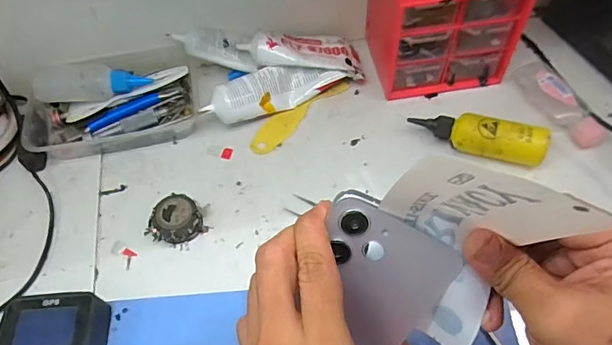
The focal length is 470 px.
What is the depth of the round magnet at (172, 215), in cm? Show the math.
Edge pixels: (146, 229), (208, 229)
Physical size ≈ 5.5 cm
Size in the image = 208 - 146 = 62 px
Distance from the camera = focal length * physical size / size in the image = 470 * 5.5 / 62 = 41.7 cm
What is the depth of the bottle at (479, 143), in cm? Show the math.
Edge pixels: (407, 120), (549, 148)
Physical size ≈ 13.2 cm
Size in the image = sqrt((549 - 407)^2 + (148 - 120)^2) = 145 px
Distance from the camera = focal length * physical size / size in the image = 470 * 13.2 / 145 = 42.8 cm
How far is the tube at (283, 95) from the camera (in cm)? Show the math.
Edge pixels: (199, 110), (345, 72)
Physical size ≈ 15.2 cm
Size in the image = sqrt((345 - 199)^2 + (110 - 72)^2) = 151 px
Distance from the camera = focal length * physical size / size in the image = 470 * 15.2 / 151 = 47.3 cm
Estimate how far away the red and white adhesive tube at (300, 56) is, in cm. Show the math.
Edge pixels: (237, 44), (361, 63)
Physical size ≈ 13.0 cm
Size in the image = sqrt((361 - 237)^2 + (63 - 44)^2) = 125 px
Distance from the camera = focal length * physical size / size in the image = 470 * 13.0 / 125 = 48.9 cm
